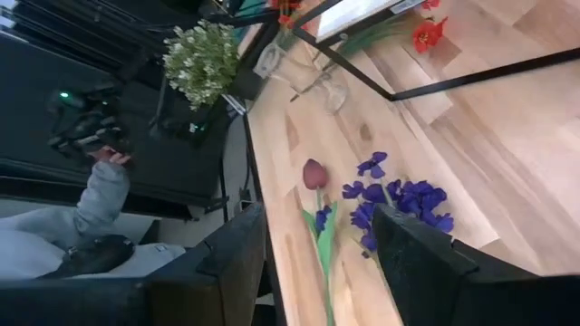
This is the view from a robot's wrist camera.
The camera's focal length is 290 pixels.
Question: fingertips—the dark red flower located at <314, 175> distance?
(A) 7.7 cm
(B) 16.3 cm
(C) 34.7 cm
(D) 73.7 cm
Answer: C

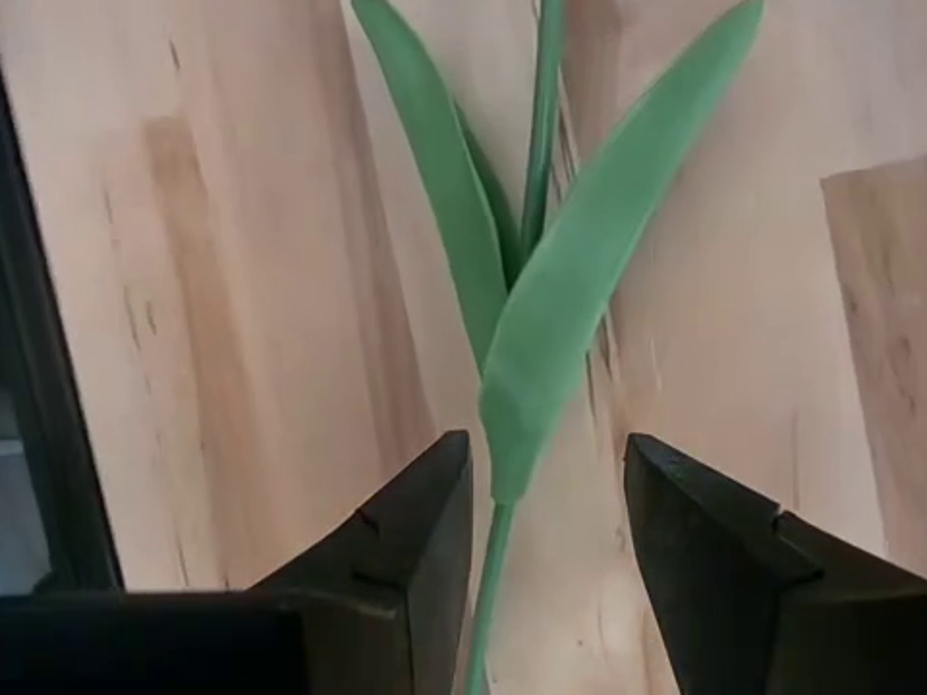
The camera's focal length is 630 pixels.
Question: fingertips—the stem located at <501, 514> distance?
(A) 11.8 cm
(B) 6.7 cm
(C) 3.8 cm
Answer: C

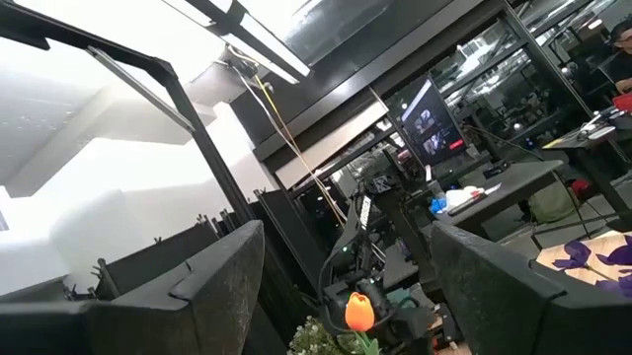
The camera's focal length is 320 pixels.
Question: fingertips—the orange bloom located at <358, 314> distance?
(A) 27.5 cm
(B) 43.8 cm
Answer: B

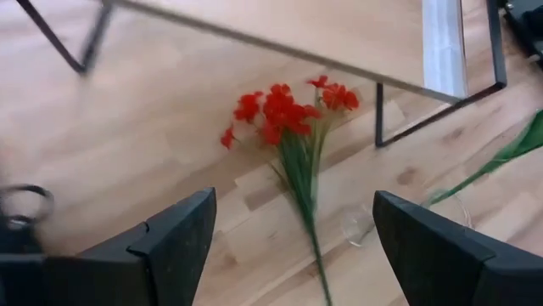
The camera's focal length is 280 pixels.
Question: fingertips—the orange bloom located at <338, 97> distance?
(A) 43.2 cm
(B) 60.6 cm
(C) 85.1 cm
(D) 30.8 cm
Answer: D

